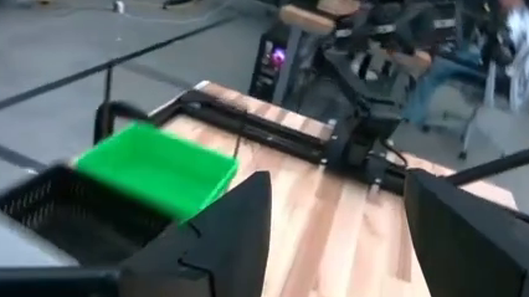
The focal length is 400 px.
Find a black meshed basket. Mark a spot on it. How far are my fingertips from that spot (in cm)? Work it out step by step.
Where the fingertips would meet: pixel (337, 188), depth ~ 11.0 cm
Black meshed basket: pixel (77, 213), depth ~ 46.3 cm
Forward = object depth - fingertip depth = 46.3 - 11.0 = 35.3 cm
Right of the fingertips ~ -26.8 cm
Down from the fingertips ~ 9.1 cm
Straight-line distance = sqrt(forward**2 + right**2 + down**2) = sqrt(35.3**2 + (-26.8)**2 + 9.1**2) = 45.2 cm
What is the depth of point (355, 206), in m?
0.713
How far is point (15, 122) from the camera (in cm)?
190.9
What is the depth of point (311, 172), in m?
0.773
